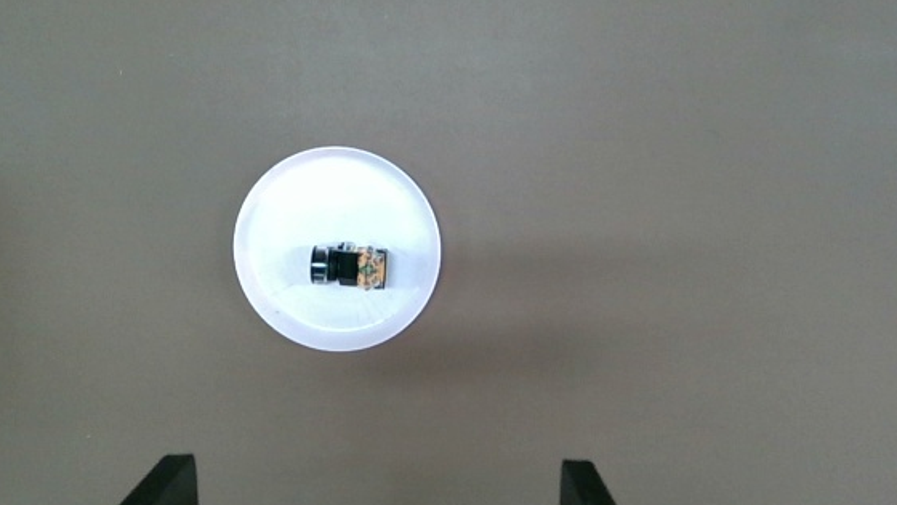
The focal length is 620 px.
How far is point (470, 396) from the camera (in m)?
0.59
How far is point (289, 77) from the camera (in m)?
0.55
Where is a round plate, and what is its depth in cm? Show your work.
Location: (327, 197)
Endpoints: (234, 249), (439, 249)
Apparent span = 439 - 234 = 205 px
Actual span: about 18.4 cm
Distance = focal length * actual span / apparent span = 620 * 18.4 / 205 = 55.6 cm
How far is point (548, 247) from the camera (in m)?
0.57
